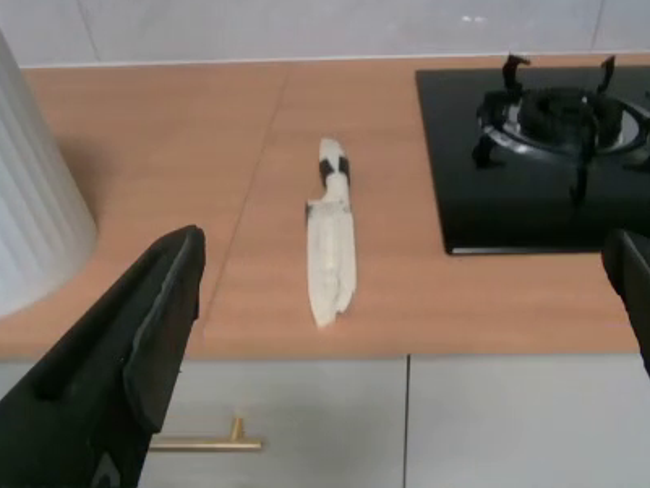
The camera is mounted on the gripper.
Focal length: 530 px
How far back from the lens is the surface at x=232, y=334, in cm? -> About 41.3 centimeters.
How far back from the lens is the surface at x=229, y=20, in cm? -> About 87.6 centimeters.
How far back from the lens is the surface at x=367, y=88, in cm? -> About 77.8 centimeters.
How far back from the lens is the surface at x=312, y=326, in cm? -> About 41.2 centimeters.
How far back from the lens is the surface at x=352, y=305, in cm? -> About 42.6 centimeters.
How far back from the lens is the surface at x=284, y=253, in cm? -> About 48.5 centimeters.
